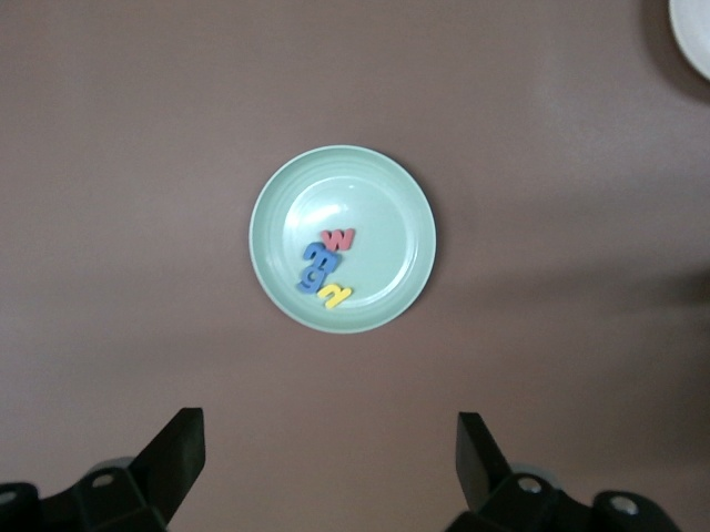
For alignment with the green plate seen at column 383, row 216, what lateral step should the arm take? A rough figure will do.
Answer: Best guess: 4 centimetres right.
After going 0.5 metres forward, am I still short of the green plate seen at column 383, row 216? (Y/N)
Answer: N
